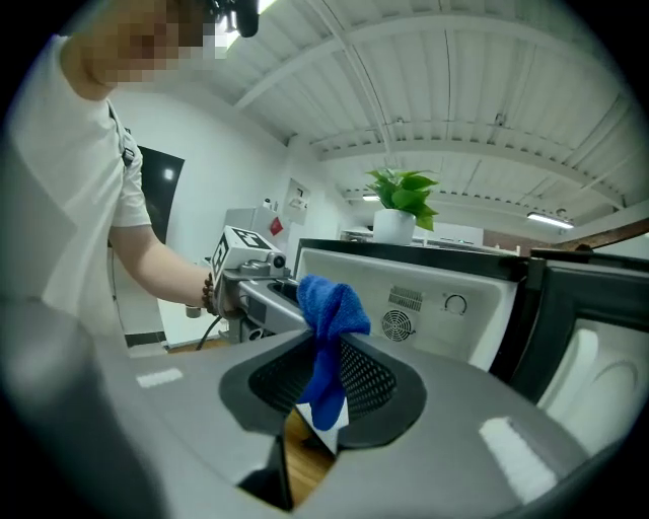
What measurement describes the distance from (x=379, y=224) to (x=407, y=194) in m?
0.09

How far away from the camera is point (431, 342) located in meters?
0.28

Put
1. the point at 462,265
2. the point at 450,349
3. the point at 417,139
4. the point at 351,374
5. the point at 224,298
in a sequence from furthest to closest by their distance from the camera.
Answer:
the point at 417,139 → the point at 450,349 → the point at 224,298 → the point at 462,265 → the point at 351,374

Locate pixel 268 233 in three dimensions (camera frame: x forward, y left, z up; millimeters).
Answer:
(1429, 578, 219)

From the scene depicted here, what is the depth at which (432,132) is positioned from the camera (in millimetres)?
1375

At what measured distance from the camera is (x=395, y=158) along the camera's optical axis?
7.045 ft

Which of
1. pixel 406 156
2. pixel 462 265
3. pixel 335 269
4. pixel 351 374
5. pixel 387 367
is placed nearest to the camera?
pixel 387 367

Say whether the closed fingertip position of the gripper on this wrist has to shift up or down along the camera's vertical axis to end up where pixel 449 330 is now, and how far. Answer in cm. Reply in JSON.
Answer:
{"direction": "down", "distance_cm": 10.8}

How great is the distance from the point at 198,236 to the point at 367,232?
11.160ft

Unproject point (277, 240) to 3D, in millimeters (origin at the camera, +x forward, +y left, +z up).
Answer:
(1549, 524, 160)

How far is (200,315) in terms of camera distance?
626 millimetres

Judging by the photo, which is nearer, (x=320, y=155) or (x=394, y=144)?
(x=394, y=144)

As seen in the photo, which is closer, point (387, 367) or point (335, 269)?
point (387, 367)

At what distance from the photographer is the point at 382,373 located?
59 millimetres

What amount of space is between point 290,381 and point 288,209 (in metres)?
2.22

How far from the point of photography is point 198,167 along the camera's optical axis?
1.14 m

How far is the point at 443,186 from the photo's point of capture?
2.45m

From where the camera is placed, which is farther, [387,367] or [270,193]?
[270,193]

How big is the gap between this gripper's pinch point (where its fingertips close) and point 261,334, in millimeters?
116

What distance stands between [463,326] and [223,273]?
427 mm

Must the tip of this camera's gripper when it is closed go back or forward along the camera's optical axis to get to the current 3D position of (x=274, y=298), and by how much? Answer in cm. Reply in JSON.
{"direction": "forward", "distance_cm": 3.6}

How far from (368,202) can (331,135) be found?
206.2cm

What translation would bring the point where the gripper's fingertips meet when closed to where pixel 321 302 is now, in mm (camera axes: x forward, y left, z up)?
(0, -3, 20)

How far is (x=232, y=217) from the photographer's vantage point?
142.0 cm

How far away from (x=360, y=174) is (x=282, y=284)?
327.5cm

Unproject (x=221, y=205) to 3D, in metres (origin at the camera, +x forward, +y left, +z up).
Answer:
(1.430, 1.154, 0.554)

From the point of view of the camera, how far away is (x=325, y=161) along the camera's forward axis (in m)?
2.42
